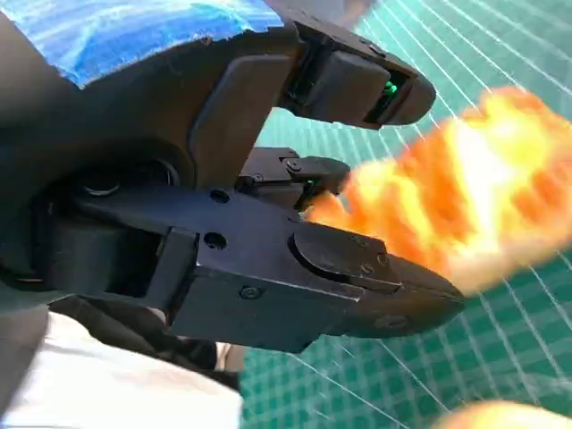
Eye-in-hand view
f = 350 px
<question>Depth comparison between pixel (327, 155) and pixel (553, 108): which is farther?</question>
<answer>pixel (327, 155)</answer>
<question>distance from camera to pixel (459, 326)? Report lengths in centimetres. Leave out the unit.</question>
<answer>13.6</answer>
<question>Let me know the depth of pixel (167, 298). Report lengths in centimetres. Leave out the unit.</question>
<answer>6.7</answer>
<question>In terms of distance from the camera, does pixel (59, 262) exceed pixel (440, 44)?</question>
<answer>no</answer>
